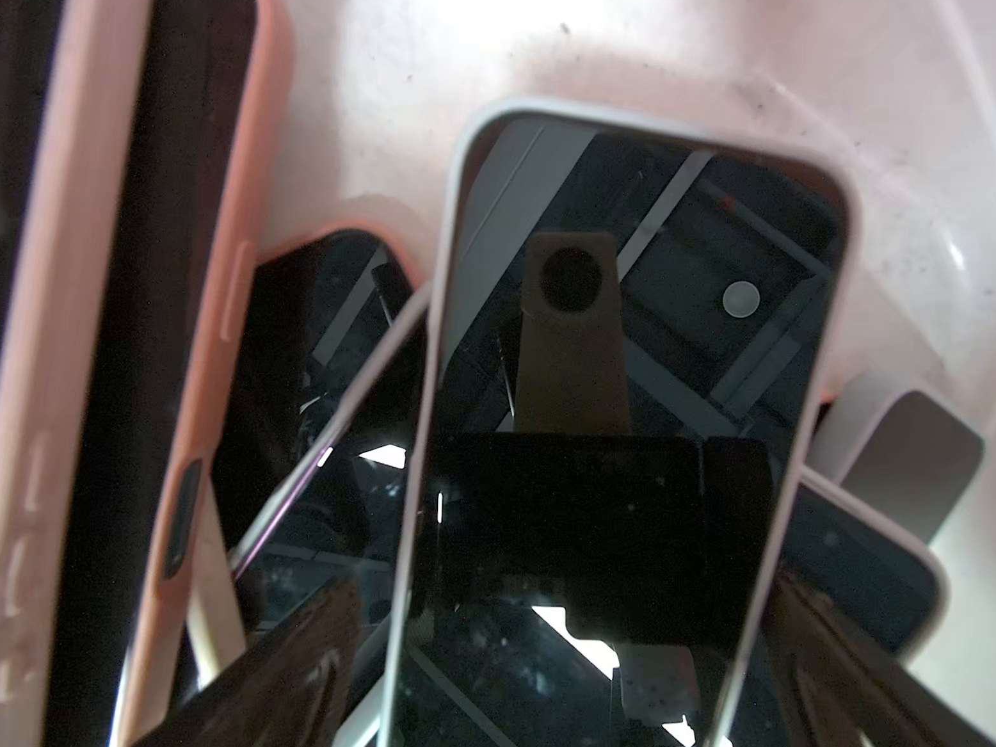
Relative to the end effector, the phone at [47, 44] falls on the left.
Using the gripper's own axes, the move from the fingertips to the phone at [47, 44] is 79 mm left, 99 mm up and 17 mm forward.
